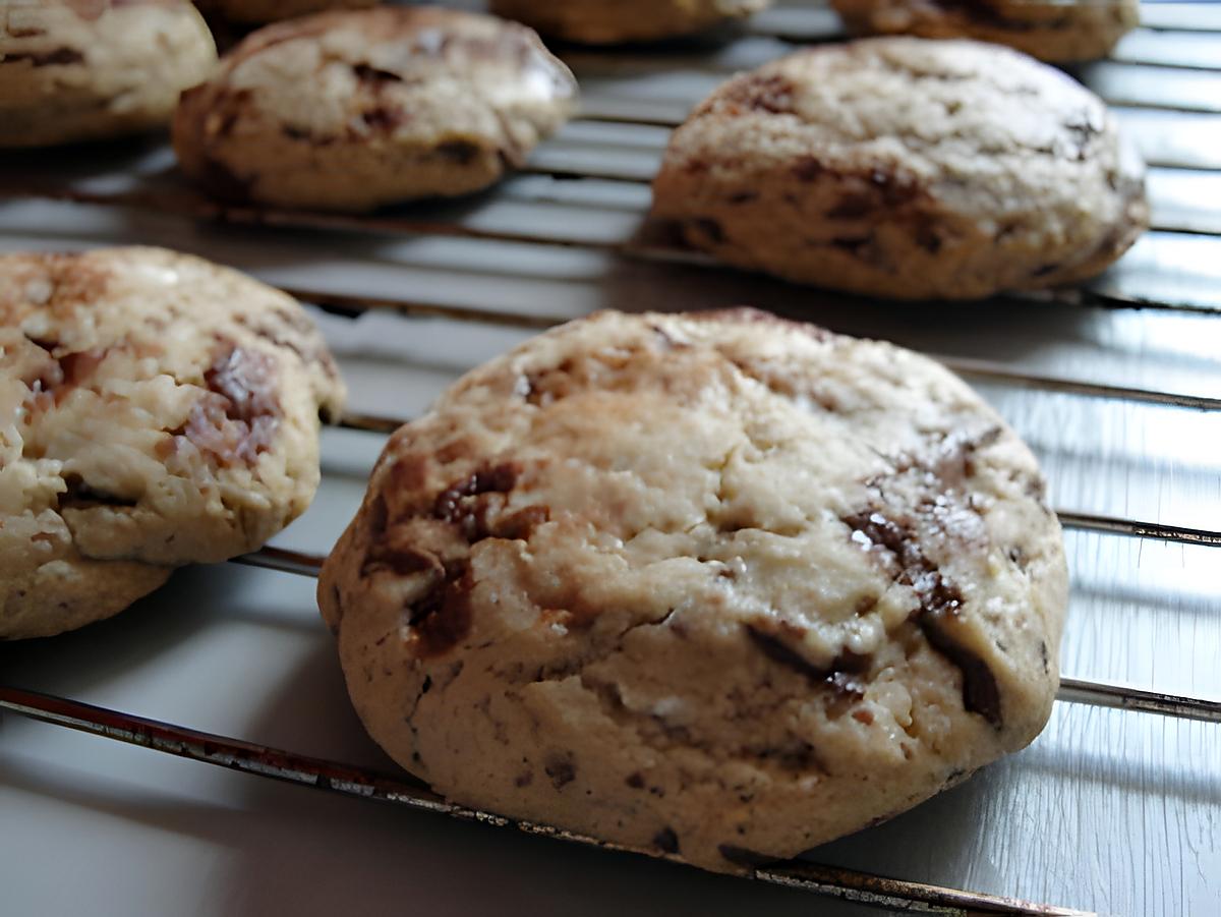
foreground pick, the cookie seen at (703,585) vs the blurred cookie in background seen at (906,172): the cookie
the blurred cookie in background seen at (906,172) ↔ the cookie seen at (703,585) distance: 8.6 centimetres
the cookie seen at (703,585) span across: 7.2 centimetres
